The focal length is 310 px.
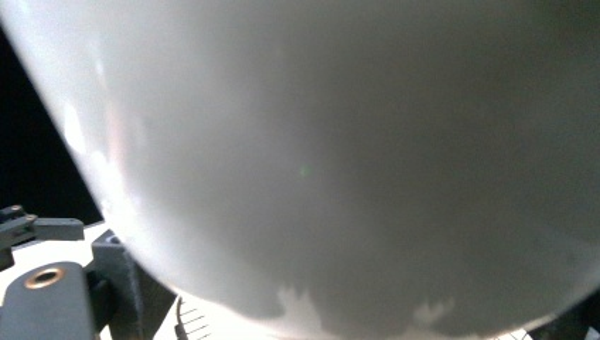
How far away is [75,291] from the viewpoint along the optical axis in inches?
2.37

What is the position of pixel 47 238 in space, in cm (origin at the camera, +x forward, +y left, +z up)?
(30.4, 25.1, -6.9)

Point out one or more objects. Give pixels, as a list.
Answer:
- cup (340, 155)

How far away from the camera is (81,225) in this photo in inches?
12.47

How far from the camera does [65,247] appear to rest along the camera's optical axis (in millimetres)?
418

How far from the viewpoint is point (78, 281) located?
0.06 metres

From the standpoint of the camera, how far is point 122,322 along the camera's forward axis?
2.79 inches

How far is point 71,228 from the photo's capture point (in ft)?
1.03

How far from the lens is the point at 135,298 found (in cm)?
6.9

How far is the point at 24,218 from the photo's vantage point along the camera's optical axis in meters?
0.30
